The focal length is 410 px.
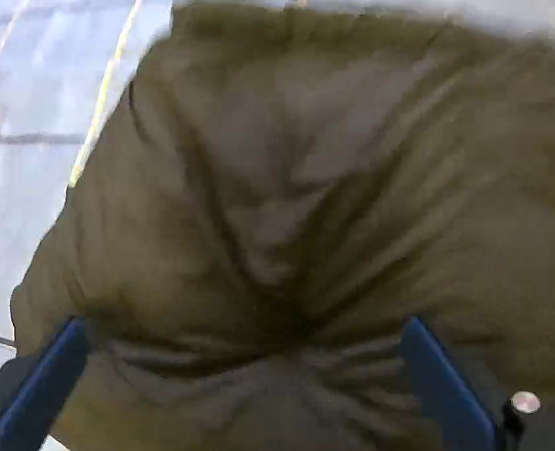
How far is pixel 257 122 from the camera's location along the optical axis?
0.486 ft

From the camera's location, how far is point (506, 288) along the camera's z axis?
0.424ft

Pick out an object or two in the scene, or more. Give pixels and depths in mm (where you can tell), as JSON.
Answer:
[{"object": "large dark olive-brown garment", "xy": [375, 214]}, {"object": "light blue checked bed sheet", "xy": [13, 103], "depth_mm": 278}]

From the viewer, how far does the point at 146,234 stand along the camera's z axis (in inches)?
5.49

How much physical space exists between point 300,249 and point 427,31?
11.6cm

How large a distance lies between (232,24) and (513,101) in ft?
0.42

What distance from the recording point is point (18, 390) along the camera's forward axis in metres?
0.07

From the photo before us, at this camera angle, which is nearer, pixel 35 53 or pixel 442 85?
pixel 442 85

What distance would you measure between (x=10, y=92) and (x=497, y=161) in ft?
1.18

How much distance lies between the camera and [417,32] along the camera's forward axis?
0.527 ft

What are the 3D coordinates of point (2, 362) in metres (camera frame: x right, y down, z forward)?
(-0.188, 0.098, 0.221)

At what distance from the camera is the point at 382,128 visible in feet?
0.48

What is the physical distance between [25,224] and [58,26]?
0.639ft

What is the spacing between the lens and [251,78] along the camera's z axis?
6.03 inches

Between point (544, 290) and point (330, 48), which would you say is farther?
point (330, 48)

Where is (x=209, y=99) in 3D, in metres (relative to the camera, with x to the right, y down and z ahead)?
(-0.026, -0.050, 0.152)

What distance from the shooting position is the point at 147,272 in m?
0.14
